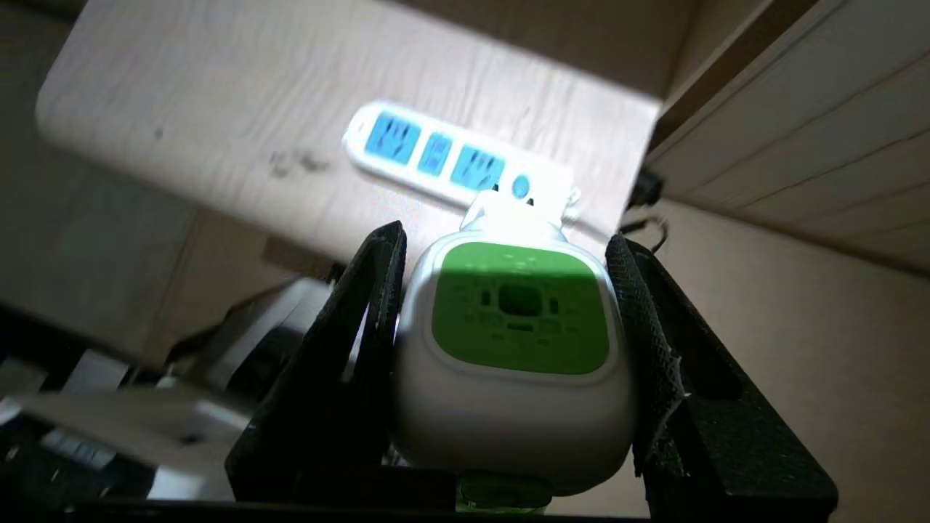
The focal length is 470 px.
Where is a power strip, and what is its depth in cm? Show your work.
Pixel: (450, 155)
Opposite edges: (347, 128), (567, 204)
Apparent span = sqrt((567 - 347)^2 + (204 - 128)^2) = 233 px
True span ≈ 17.2 cm
Depth = focal length * true span / apparent span = 470 * 17.2 / 233 = 34.7 cm
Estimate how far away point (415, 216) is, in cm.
35.7
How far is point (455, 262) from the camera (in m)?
0.092
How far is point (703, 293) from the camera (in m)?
1.103
